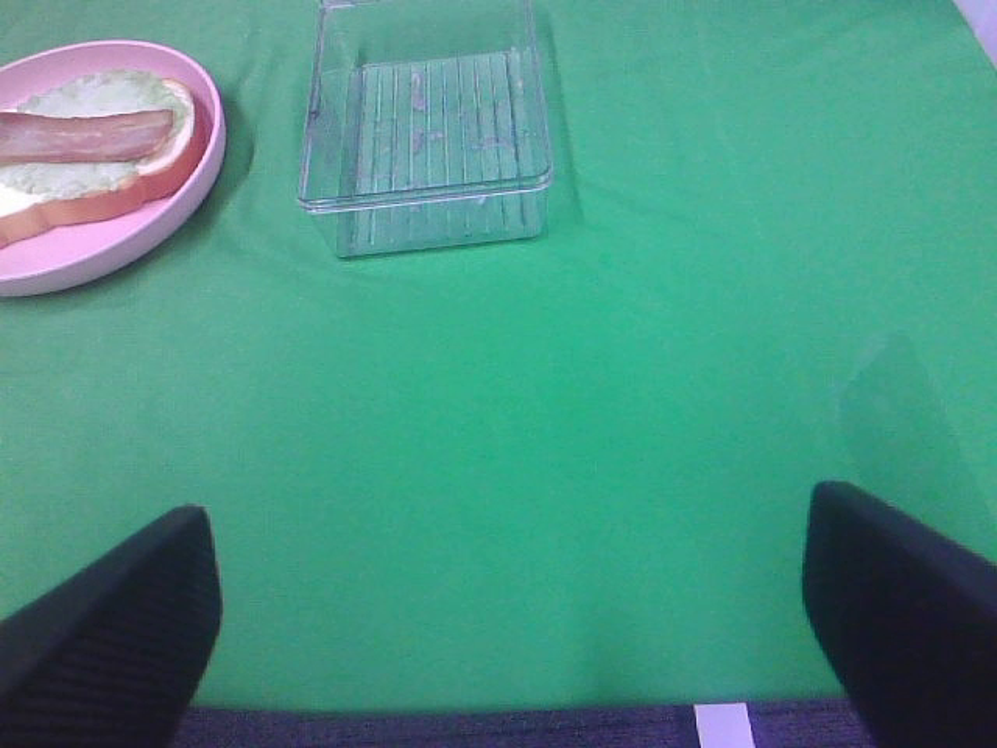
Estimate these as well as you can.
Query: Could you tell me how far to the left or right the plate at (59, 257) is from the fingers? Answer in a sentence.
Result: Relative to the jaws, the side-to-side position of the plate at (59, 257) is 24.2 cm to the left.
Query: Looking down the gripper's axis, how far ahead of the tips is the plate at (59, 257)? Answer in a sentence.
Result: Along where the gripper points, the separation between its tips and the plate at (59, 257) is 33.8 cm.
